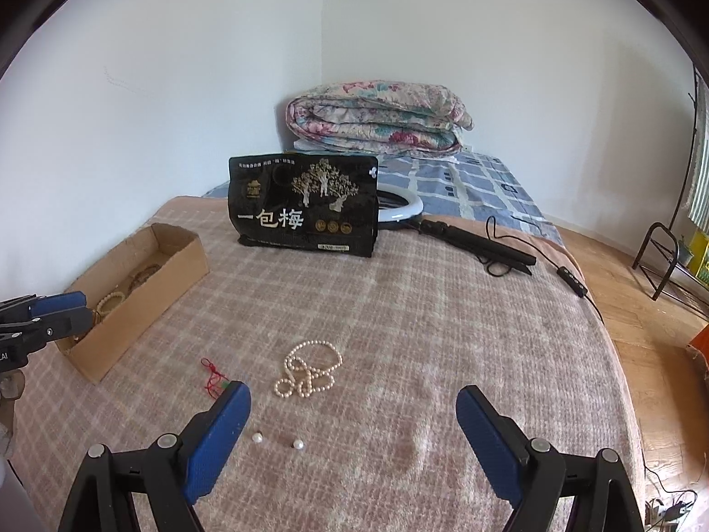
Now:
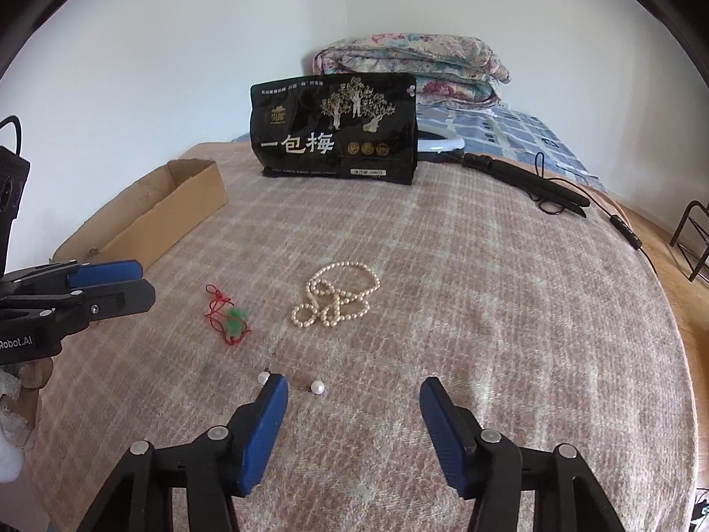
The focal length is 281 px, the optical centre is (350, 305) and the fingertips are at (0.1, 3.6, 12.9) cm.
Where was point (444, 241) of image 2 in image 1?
[396, 317]
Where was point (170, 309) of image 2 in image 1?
[170, 376]
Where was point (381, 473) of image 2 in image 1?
[348, 503]
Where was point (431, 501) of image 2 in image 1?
[386, 521]
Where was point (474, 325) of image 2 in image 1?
[417, 392]
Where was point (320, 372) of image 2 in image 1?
[299, 432]
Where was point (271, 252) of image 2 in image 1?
[252, 329]
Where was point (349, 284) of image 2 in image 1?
[318, 360]
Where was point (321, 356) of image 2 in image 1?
[299, 420]
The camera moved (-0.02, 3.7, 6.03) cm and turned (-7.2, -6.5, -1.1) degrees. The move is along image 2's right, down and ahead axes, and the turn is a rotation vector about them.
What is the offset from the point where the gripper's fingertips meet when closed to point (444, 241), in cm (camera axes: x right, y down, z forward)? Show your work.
Match in image 1: (396, 317)
Lens distortion: too large to triangulate
Estimated depth ≈ 25.5 cm
Right of the camera ≈ 9.0 cm
Down from the camera ≈ -6.2 cm
From the fingertips = (right, down, depth) - fingertips = (9.0, -6.2, 25.5) - (0.1, 3.6, 12.9) = (8.9, -9.8, 12.6) cm
If I closed now, would that point be between the fingertips? no
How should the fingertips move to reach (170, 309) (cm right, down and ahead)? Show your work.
Match in image 1: (170, 376)
Lens distortion: too large to triangulate
Estimated depth ≈ 22.3 cm
Right of the camera ≈ -16.8 cm
Down from the camera ≈ 0.3 cm
From the fingertips = (right, down, depth) - fingertips = (-16.8, 0.3, 22.3) - (0.1, 3.6, 12.9) = (-16.9, -3.3, 9.4) cm
If I closed now, would that point be between the fingertips? no
